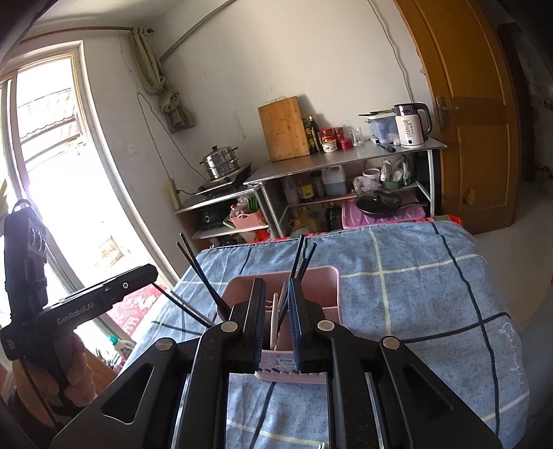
Tell me which of the pale chopstick located at [274, 321] and the caddy located at [321, 294] sits nearer to the lens. -> pale chopstick
I wonder if the point at [235, 192] is further away from the camera than the point at [212, 222]. -> no
What's the depth of the point at [221, 120] in this frame, in feet? -> 5.0
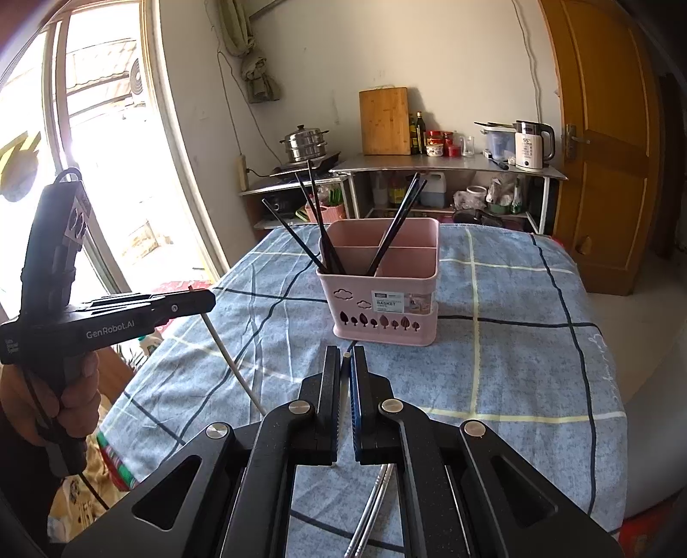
Tell me which of the metal utensil located at [366, 509] and the point at [166, 243] sits nearer to the lens. -> metal utensil located at [366, 509]
I wonder if the point at [361, 193] is further away from the camera than the point at [385, 276]. -> yes
What's the depth of the point at [229, 186] in this frame, in feet? -> 4.8
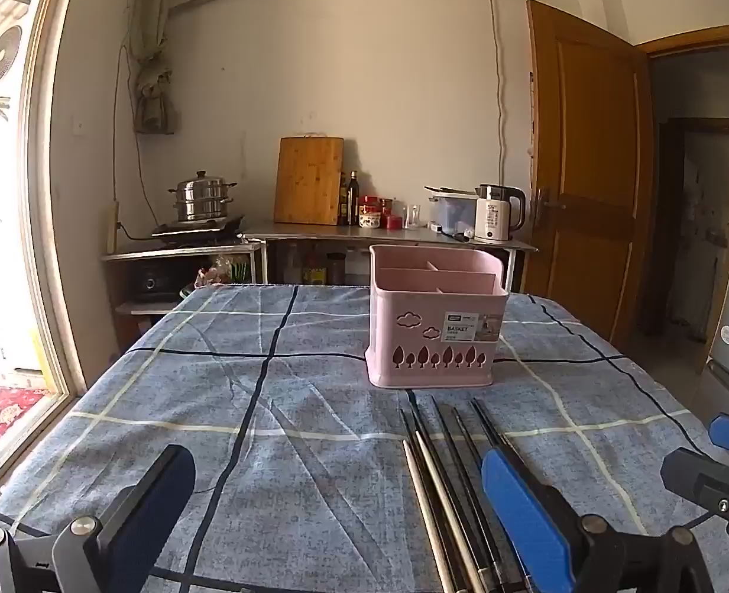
I wonder if the steamer pot located at [203, 197] is further away from the camera than the basket located at [436, 321]. -> yes
What's the depth of the wooden door located at [587, 167] in this frame, in feet? -> 4.6
